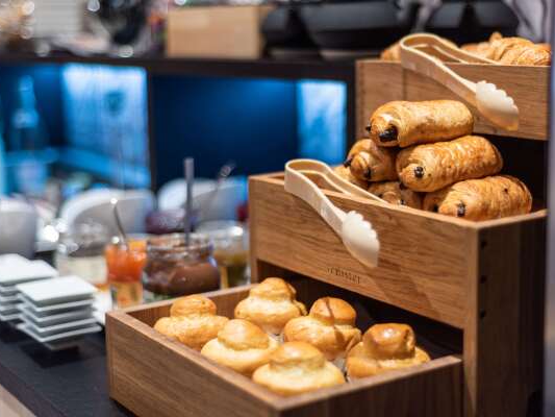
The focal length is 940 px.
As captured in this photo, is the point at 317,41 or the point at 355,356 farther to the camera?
the point at 317,41

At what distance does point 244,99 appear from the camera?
8.79 ft

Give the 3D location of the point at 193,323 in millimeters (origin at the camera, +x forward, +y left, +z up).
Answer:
(1098, 98, -134)

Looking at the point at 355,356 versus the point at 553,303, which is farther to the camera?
the point at 355,356

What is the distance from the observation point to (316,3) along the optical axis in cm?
186

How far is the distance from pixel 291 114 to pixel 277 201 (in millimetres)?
1536

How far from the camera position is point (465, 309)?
3.12 ft

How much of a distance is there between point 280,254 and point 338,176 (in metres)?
0.15

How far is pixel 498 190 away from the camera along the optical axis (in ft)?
3.36

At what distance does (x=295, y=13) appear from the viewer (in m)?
1.94

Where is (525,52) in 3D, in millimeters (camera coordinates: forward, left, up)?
(1123, -297, 186)

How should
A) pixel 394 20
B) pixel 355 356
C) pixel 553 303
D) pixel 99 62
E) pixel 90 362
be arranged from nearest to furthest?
1. pixel 553 303
2. pixel 355 356
3. pixel 90 362
4. pixel 394 20
5. pixel 99 62

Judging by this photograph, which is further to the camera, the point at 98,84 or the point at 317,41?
the point at 98,84

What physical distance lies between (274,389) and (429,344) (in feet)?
0.91

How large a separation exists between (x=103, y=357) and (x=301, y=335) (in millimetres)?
475

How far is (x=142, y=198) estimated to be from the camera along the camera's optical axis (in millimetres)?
2200

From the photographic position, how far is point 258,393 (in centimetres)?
87

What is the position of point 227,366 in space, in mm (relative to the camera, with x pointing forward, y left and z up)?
(991, 53, -166)

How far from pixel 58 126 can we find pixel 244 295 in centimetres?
313

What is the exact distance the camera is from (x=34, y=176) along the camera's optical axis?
3.76m

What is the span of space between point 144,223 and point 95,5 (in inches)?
35.4

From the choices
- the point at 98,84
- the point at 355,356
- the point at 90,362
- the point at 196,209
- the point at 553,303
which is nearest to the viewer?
the point at 553,303

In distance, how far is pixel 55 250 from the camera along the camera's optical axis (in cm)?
205
